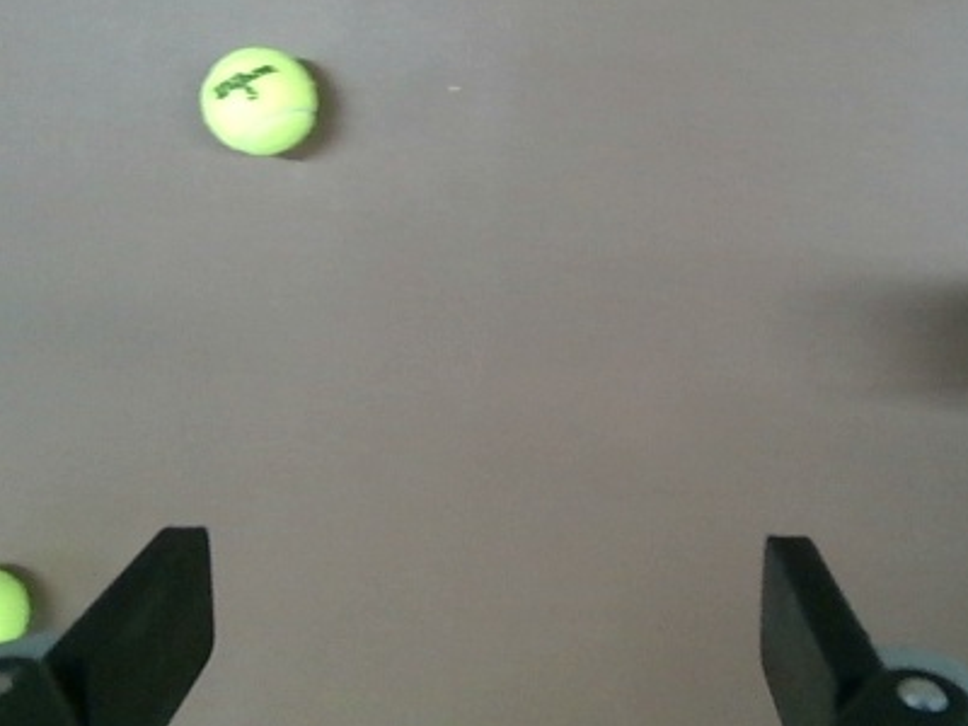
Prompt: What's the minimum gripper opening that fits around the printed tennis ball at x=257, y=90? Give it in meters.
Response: 0.072 m

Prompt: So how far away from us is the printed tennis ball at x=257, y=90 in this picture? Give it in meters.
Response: 0.581 m

